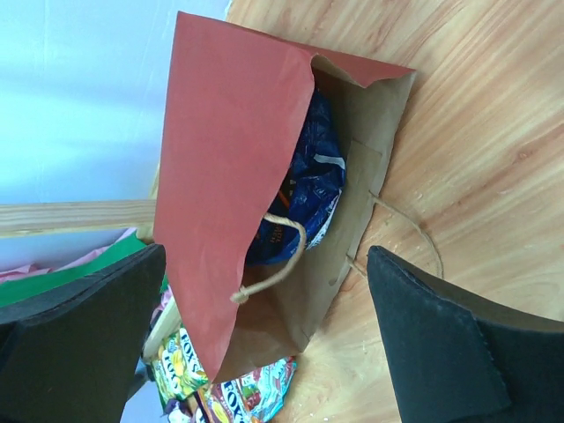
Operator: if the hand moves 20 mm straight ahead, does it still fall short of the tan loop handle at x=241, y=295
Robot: Yes.
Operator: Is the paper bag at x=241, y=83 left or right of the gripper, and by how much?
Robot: Left by 25 mm.
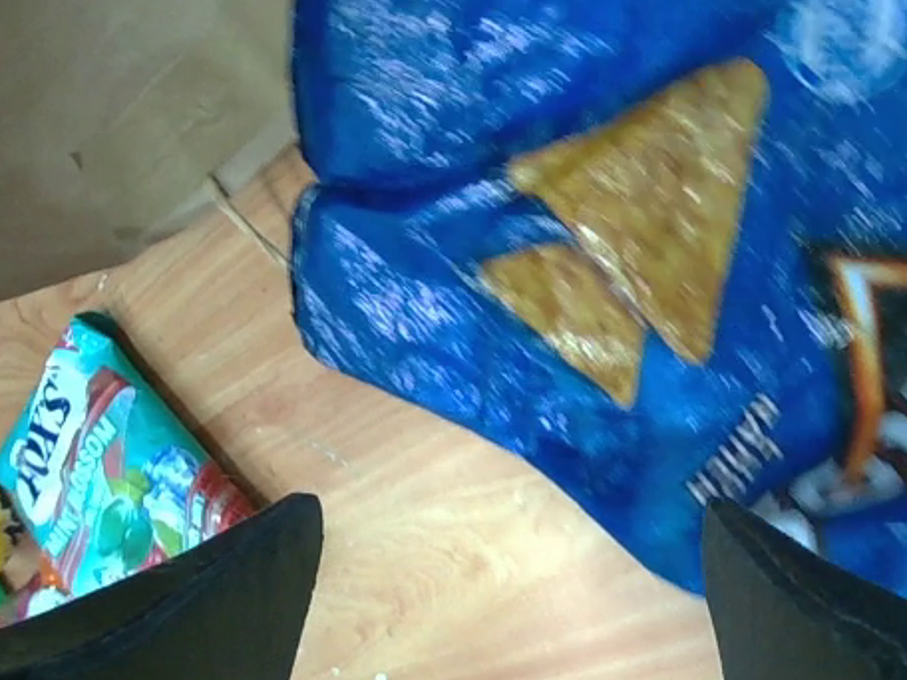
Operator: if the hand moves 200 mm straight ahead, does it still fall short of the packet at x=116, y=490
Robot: No.
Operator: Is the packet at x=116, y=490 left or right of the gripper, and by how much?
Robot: Left by 184 mm.
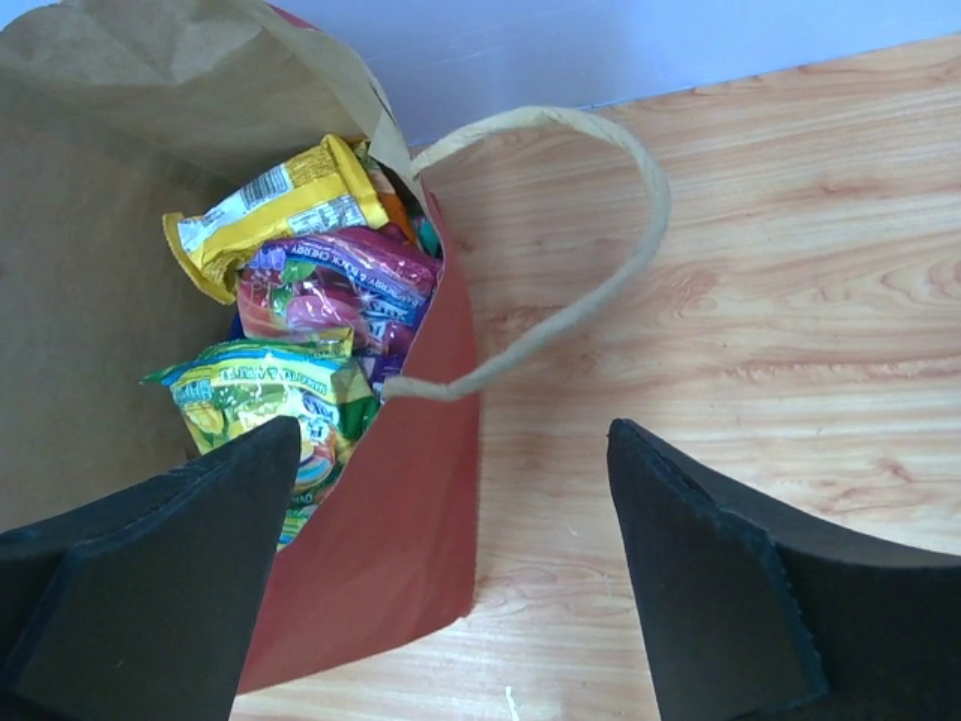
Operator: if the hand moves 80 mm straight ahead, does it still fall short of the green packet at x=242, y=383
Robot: Yes.
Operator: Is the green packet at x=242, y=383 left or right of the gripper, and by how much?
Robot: Left by 120 mm.
